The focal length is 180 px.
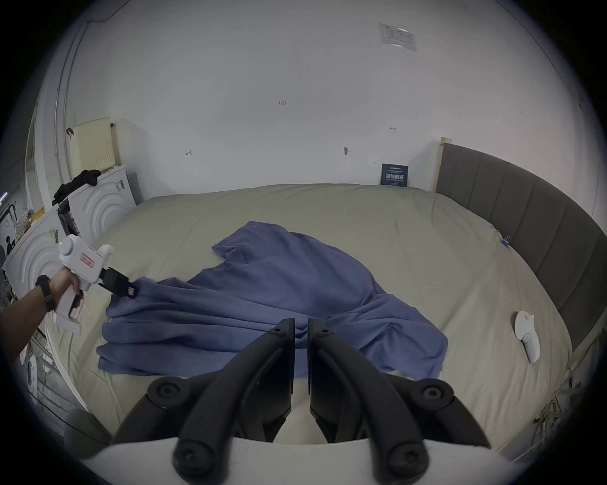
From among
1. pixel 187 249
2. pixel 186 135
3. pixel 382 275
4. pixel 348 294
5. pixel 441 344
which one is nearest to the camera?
pixel 441 344

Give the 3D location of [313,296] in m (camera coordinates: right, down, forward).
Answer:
(0.018, 0.098, 0.317)

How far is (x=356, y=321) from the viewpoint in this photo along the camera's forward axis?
21.5 cm

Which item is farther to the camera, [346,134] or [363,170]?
[363,170]

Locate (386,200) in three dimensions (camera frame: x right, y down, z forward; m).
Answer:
(0.359, -0.187, 0.713)

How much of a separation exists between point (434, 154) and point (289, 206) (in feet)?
3.170

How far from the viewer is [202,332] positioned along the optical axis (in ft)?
0.804

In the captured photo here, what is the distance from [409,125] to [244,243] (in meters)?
1.073

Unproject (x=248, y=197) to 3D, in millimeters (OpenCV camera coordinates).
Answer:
(-260, -214, 802)

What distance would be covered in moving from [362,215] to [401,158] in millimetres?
628

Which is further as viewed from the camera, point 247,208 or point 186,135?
point 186,135

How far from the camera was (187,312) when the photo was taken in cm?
27.5

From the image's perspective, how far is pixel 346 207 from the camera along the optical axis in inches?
25.82

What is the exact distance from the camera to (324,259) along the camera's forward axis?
386mm

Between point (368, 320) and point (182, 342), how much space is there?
0.298 m

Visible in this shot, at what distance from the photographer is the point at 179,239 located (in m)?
0.514

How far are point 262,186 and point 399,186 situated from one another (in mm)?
779

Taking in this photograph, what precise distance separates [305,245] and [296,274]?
94 millimetres

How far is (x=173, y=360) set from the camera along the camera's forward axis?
0.201m

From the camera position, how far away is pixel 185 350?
221 mm

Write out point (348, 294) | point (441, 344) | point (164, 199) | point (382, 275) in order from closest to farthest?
point (441, 344), point (348, 294), point (382, 275), point (164, 199)

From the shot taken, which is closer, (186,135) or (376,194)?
(376,194)

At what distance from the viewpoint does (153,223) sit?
65.2 centimetres
